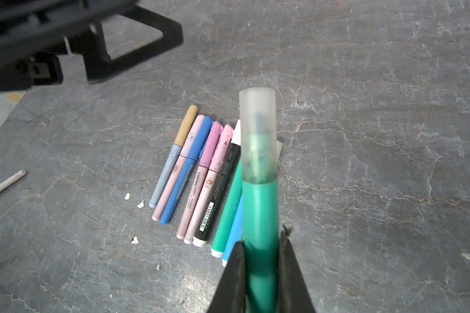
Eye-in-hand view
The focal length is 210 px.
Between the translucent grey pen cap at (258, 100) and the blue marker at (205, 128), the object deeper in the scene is the blue marker.
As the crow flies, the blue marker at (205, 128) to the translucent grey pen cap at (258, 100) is 8.5 inches.
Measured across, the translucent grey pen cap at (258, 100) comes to 0.6 inches.
